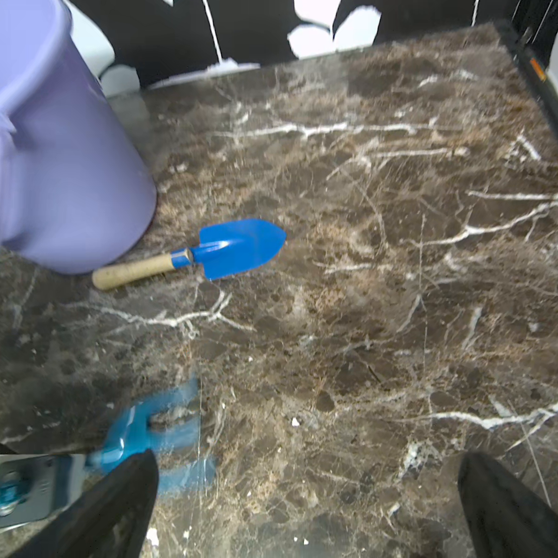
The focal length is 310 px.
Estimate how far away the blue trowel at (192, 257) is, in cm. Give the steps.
Real size: about 21.2 cm
Edge pixels: (94, 284), (285, 232)
Size in pixels = sqrt((285 - 94)^2 + (284 - 232)^2) = 198 px
Distance = focal length * real size / size in pixels = 310 * 21.2 / 198 = 33.2 cm
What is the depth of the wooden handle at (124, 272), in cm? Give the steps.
Real size: about 8.6 cm
Edge pixels: (92, 281), (172, 261)
Size in pixels = sqrt((172 - 92)^2 + (281 - 261)^2) = 82 px
Distance = focal length * real size / size in pixels = 310 * 8.6 / 82 = 32.5 cm
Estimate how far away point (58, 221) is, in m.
0.284
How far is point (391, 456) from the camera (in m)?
0.253
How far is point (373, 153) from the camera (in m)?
0.384
